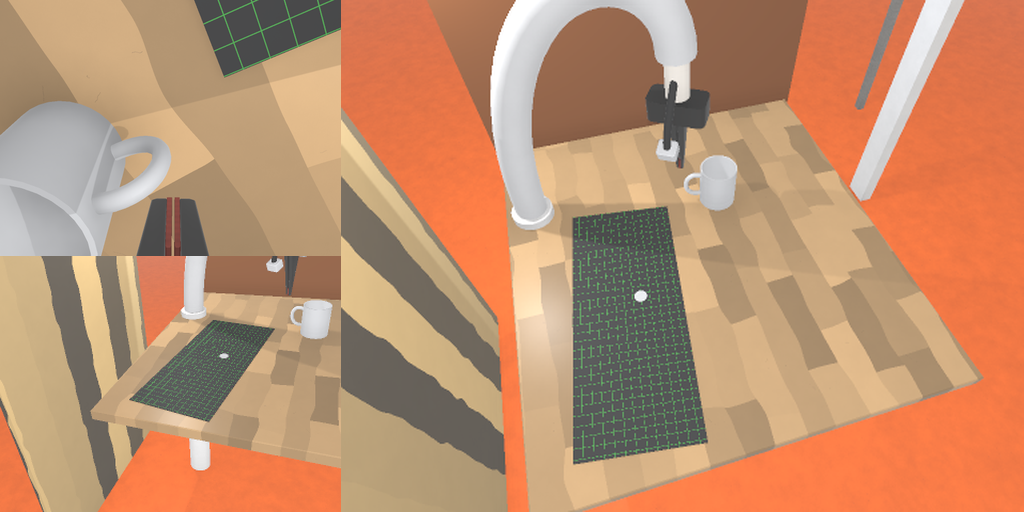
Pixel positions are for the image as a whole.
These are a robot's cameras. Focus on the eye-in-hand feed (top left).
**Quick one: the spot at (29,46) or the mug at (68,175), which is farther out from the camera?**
That would be the spot at (29,46).

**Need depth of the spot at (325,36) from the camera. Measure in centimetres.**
Roughly 20.3 cm.

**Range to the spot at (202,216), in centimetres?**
25.7 cm from the camera.

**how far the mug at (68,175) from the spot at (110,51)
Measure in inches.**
3.4 in

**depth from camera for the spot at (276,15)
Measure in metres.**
Its depth is about 0.197 m.

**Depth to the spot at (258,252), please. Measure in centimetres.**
Roughly 27.0 cm.

